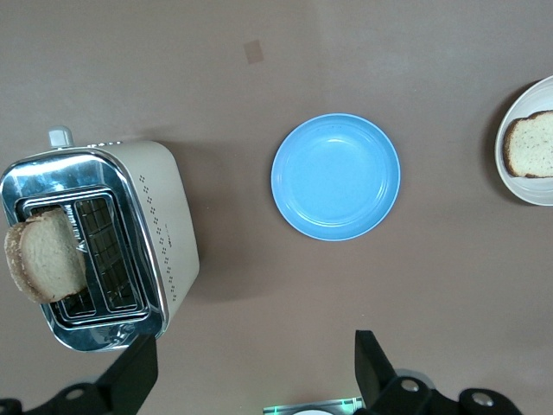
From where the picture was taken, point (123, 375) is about 4.6 in away.
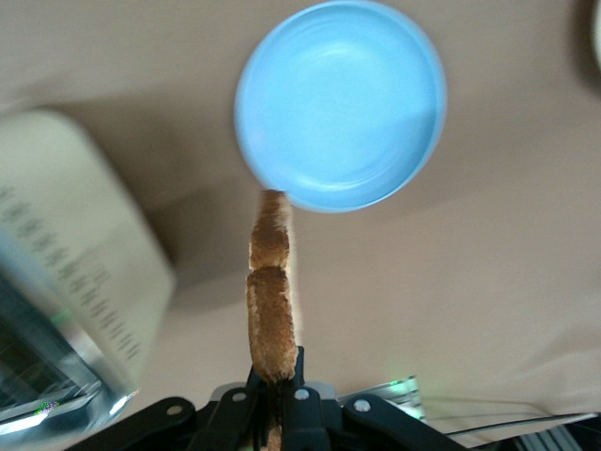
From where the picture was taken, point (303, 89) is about 13.9 in away.
